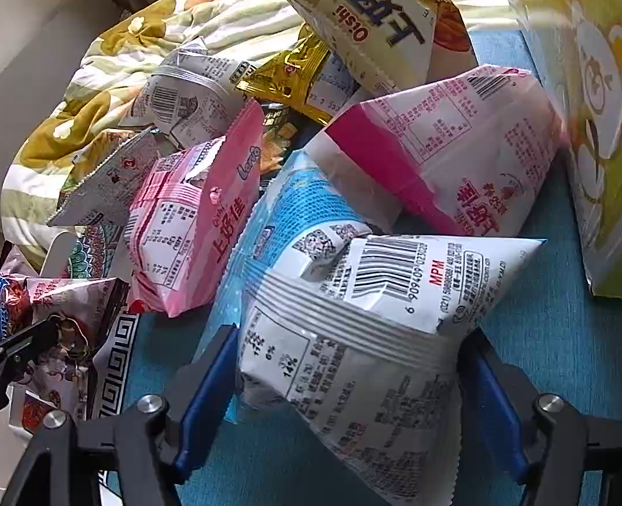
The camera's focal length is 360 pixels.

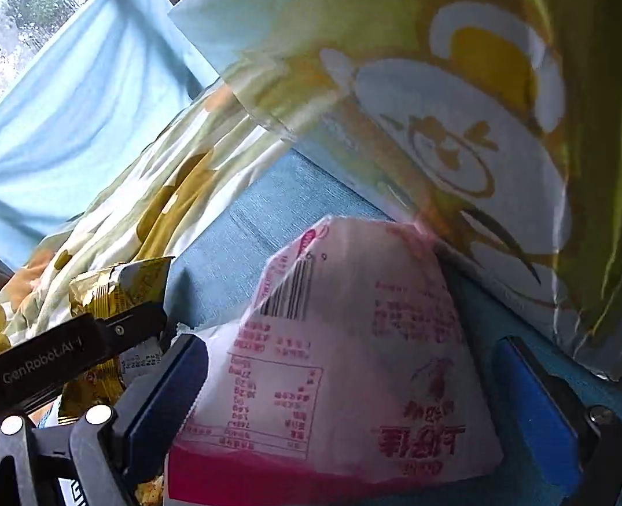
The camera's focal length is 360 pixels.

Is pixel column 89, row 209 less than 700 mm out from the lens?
No.
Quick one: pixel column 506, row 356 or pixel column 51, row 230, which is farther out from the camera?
pixel column 51, row 230
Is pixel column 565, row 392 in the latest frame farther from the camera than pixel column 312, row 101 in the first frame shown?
No.
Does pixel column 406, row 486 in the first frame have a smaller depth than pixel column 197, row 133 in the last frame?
Yes.
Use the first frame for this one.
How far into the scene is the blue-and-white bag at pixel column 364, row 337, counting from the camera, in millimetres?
86
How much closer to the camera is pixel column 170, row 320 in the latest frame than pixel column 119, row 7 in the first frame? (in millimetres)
921
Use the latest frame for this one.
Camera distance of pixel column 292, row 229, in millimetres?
201
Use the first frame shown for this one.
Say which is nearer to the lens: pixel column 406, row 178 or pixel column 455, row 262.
pixel column 455, row 262
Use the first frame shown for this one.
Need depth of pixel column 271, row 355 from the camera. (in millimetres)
93
